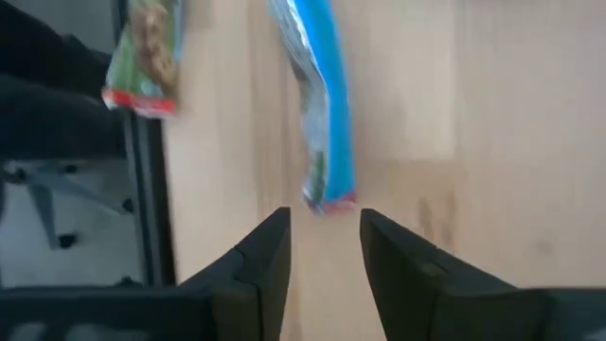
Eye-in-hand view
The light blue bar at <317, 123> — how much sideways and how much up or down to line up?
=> left 0.3 cm; up 2.3 cm
